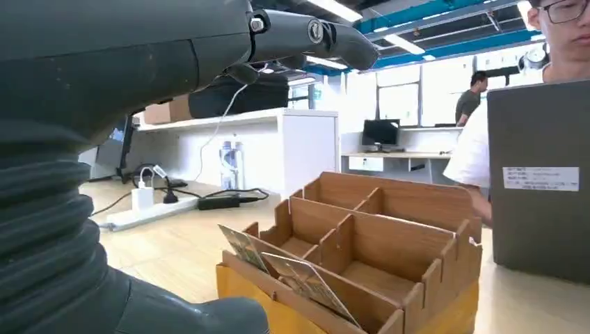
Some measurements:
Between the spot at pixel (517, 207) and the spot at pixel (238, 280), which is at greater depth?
The spot at pixel (517, 207).
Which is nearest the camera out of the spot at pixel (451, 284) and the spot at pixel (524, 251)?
The spot at pixel (451, 284).
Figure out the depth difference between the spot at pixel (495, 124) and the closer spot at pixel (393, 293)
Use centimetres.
8.0 cm.
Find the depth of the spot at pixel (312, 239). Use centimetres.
35.6 cm.
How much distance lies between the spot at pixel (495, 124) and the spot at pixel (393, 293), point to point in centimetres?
22.3 cm.
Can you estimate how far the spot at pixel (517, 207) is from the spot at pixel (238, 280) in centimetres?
33.3 cm.
